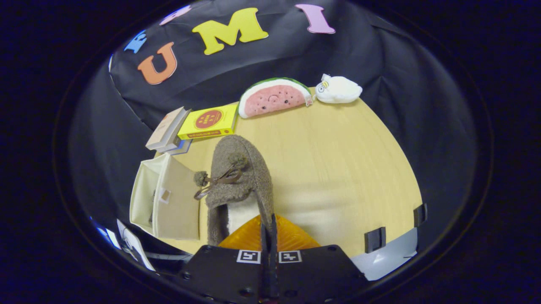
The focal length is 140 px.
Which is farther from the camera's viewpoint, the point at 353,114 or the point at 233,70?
the point at 233,70

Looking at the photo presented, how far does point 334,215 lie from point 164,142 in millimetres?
707

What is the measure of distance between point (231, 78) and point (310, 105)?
49.3 cm

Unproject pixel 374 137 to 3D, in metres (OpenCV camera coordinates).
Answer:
(0.359, -0.070, 0.388)

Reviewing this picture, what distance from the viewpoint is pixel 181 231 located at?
231 mm

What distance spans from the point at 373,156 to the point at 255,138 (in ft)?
1.344

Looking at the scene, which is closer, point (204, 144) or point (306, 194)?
point (306, 194)

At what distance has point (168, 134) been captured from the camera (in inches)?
19.29

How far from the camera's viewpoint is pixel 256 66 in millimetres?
602

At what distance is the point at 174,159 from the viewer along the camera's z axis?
0.299 metres

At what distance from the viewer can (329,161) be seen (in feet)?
1.214

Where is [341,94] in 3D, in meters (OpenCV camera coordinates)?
(0.268, -0.273, 0.445)

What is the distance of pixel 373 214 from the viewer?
24.2cm

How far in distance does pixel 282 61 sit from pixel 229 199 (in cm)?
79.7

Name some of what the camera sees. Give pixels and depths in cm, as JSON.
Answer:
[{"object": "pale wooden tabletop", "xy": [338, 169], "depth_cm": 34.8}, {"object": "open cream fabric storage box", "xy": [169, 198], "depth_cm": 24.2}]

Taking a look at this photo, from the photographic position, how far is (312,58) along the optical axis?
1.840 feet

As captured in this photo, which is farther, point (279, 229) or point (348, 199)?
point (348, 199)

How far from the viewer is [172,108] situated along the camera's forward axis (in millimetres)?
718
